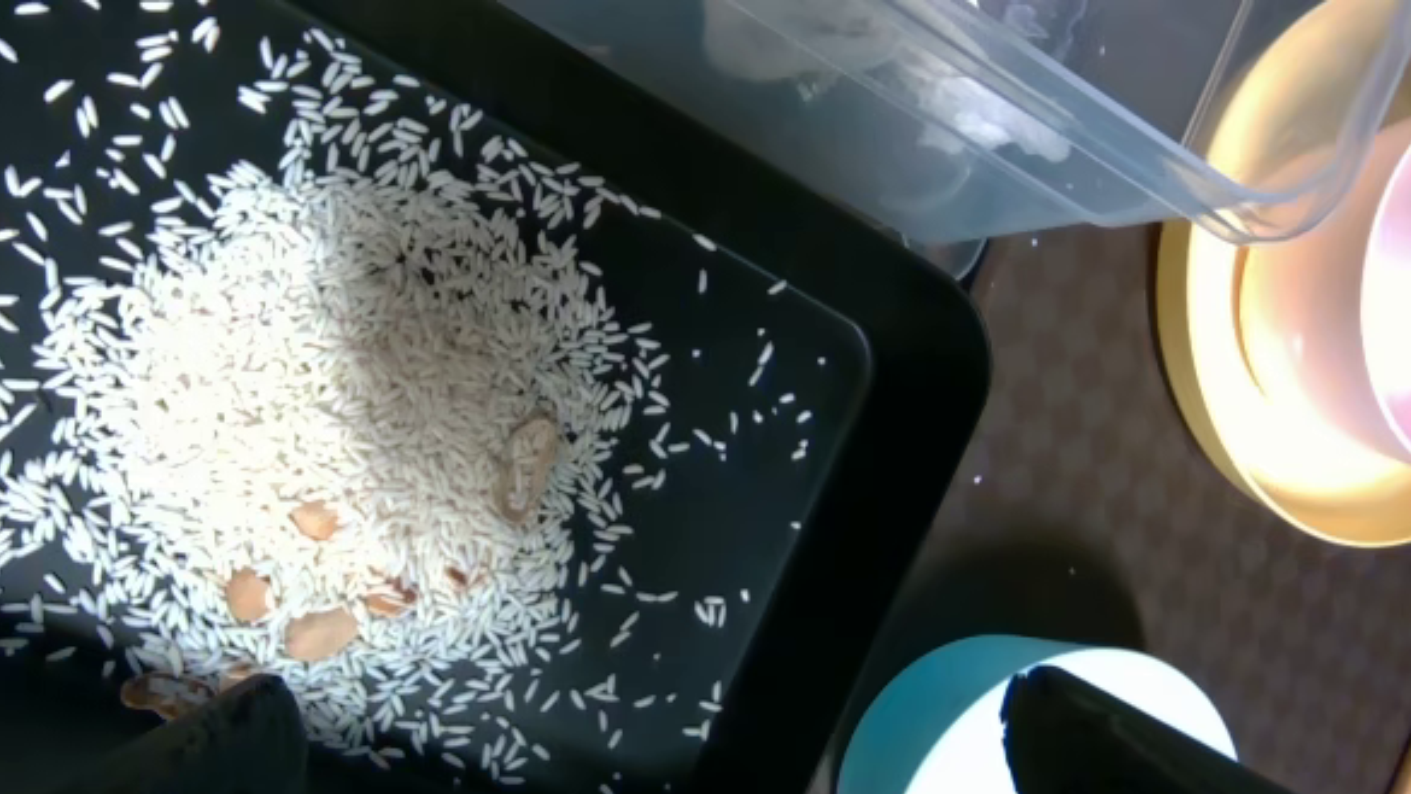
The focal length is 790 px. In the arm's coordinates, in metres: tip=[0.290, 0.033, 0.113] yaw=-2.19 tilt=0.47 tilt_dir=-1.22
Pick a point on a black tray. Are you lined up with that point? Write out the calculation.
Black tray: at (912, 360)
Going straight down, the gripper lands at: (519, 530)
Offset right in the image ≈ 0.108 m
Offset up in the image ≈ 0.046 m
Image right, in the arm's axes = (cos(yaw), sin(yaw)) = (cos(-2.19), sin(-2.19)) = (-0.580, -0.814)
Image up, in the arm's axes = (-sin(yaw), cos(yaw)) = (0.814, -0.580)
Move = offset right × image right + offset up × image up = 0.108 × (-0.580, -0.814) + 0.046 × (0.814, -0.580) = (-0.025, -0.115) m
New position = tip + move = (0.290, 0.033) + (-0.025, -0.115) = (0.265, -0.082) m
Distance to move = √((-0.025)² + (-0.115)²) = 0.118 m
Lined up (within 0.02 m)? 0.118 ≥ 0.02, so no
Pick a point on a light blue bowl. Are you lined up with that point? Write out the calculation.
Light blue bowl: at (896, 773)
Going straight down, the gripper lands at: (519, 530)
Offset right in the image ≈ 0.100 m
Offset up in the image ≈ -0.068 m
Image right, in the arm's axes = (cos(yaw), sin(yaw)) = (cos(-2.19), sin(-2.19)) = (-0.580, -0.814)
Image up, in the arm's axes = (-sin(yaw), cos(yaw)) = (0.814, -0.580)
Move = offset right × image right + offset up × image up = 0.100 × (-0.580, -0.814) + (-0.068) × (0.814, -0.580) = (-0.113, -0.042) m
New position = tip + move = (0.290, 0.033) + (-0.113, -0.042) = (0.177, -0.009) m
Distance to move = √((-0.113)² + (-0.042)²) = 0.121 m
Lined up (within 0.02 m)? 0.121 ≥ 0.02, so no
